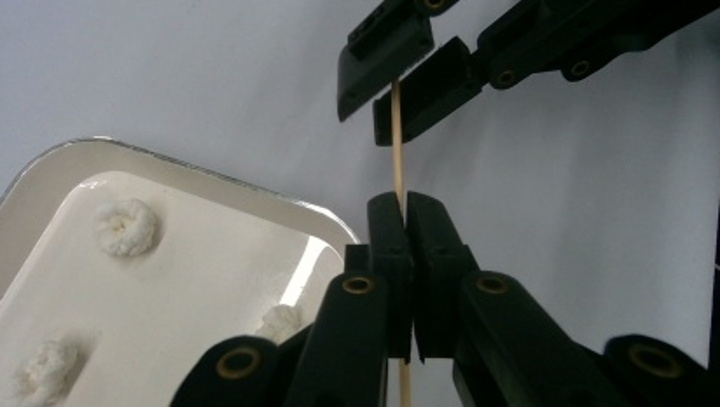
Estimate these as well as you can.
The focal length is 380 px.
[INFO] additional distance the surface at (303, 123) beyond the surface at (469, 53): 5.5 centimetres
[INFO] how much farther the surface at (145, 123) is than the surface at (624, 30): 7.0 centimetres
[INFO] the surface at (656, 109) camera depth: 17.2 centimetres
[INFO] the surface at (673, 84) depth: 17.5 centimetres
